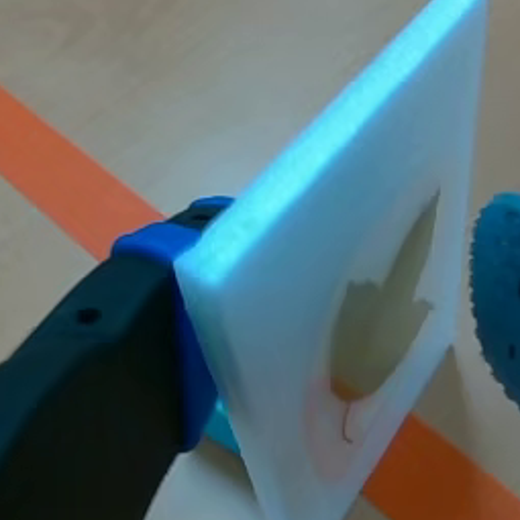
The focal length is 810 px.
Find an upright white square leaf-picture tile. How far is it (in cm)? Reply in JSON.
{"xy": [349, 129], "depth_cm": 10.6}
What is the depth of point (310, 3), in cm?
26.1
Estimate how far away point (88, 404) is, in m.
0.094
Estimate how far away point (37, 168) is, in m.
0.219
